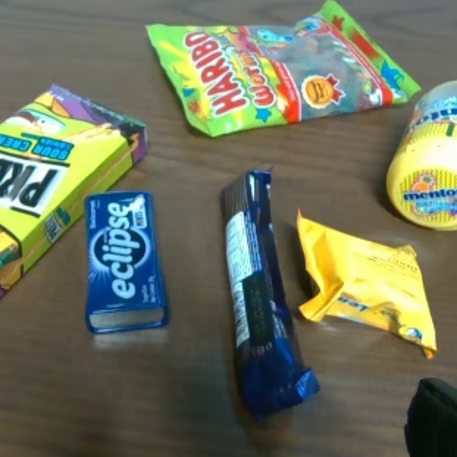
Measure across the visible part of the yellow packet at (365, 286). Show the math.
Actual size ≈ 4.0 cm
Edge pixels: (355, 321), (378, 244)
Size in pixels = √((378 − 355)² + (321 − 244)²) = 80 px
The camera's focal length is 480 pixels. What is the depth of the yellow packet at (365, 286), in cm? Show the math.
Distance from the camera = focal length × actual size ÷ size in pixels = 480 × 4.0 ÷ 80 = 24.0 cm
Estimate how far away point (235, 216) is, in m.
0.26
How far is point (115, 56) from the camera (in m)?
0.41
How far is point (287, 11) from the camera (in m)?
0.48
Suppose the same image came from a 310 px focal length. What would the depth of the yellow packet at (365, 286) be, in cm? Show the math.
Distance from the camera = focal length × actual size ÷ size in pixels = 310 × 4.0 ÷ 80 = 15.5 cm
